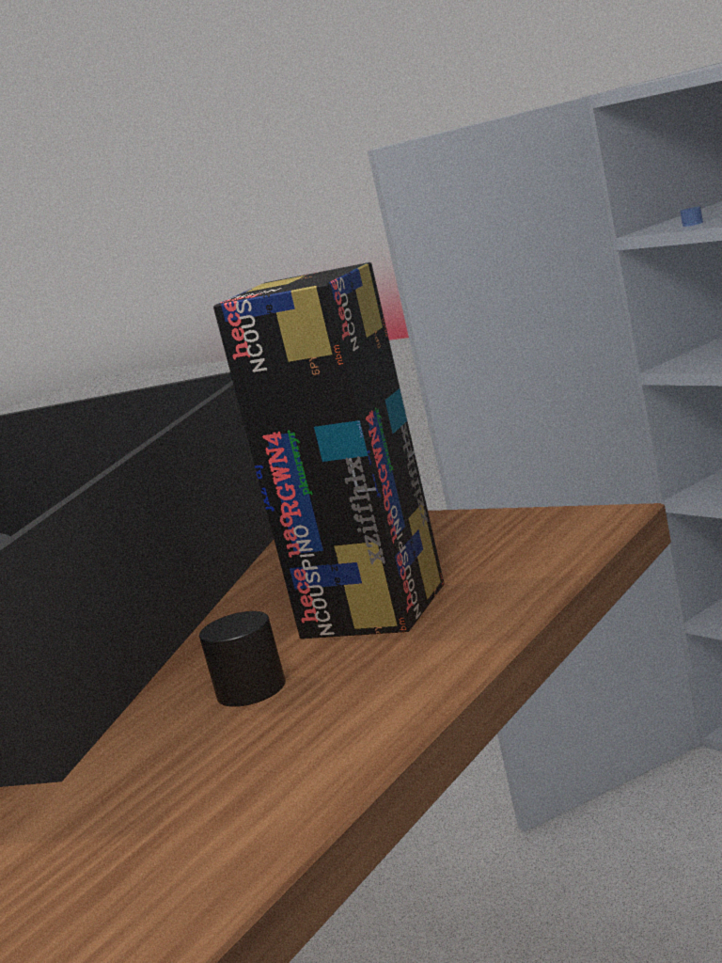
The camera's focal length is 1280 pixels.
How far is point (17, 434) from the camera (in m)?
1.034
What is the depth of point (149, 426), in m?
1.002
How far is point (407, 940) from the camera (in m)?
1.530
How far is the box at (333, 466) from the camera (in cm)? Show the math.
Actual span: about 20.6 cm
Opposite edges: (290, 277), (371, 634)
Span in the image = sqrt((371 - 290)^2 + (634 - 277)^2) = 366 px
Distance = focal length * actual span / span in the image = 1280 * 20.6 / 366 = 72.0 cm
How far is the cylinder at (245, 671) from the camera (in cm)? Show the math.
Actual span: about 5.0 cm
Opposite edges: (230, 614), (254, 702)
Span in the image = sqrt((254 - 230)^2 + (702 - 614)^2) = 91 px
Distance = focal length * actual span / span in the image = 1280 * 5.0 / 91 = 70.3 cm
